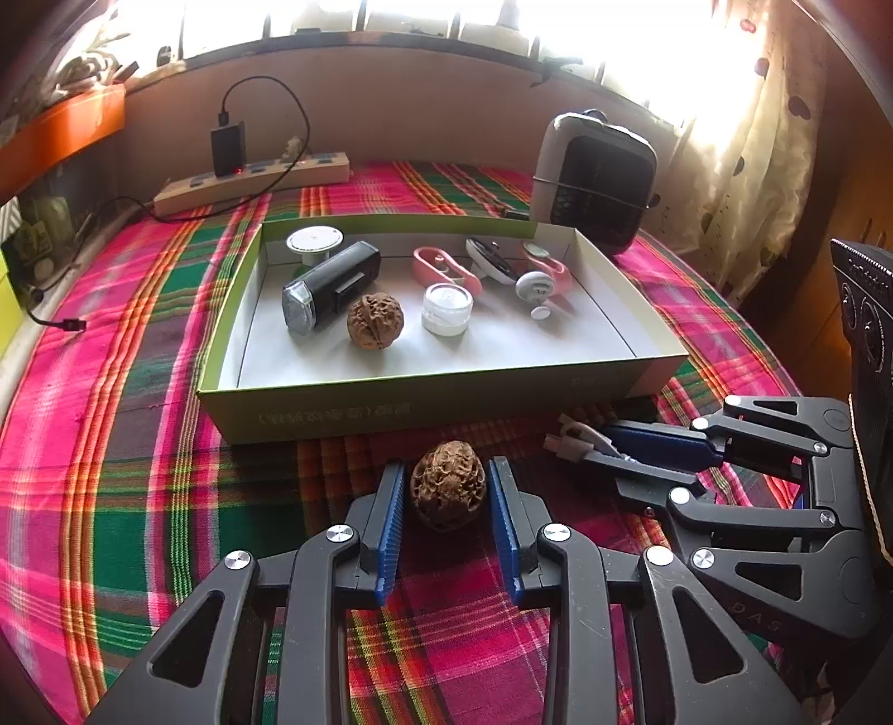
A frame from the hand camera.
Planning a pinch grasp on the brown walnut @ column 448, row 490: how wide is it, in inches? About 1.0in, judging by the image.
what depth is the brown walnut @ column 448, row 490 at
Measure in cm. About 10.2cm from the camera.
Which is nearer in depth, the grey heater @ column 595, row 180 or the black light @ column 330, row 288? The black light is nearer.
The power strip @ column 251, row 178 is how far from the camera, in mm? The camera is 299mm from the power strip @ column 251, row 178.
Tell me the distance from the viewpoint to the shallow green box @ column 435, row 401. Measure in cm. 13.2cm, roughly.
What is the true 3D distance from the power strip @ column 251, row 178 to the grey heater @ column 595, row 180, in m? I'd say 0.362m.
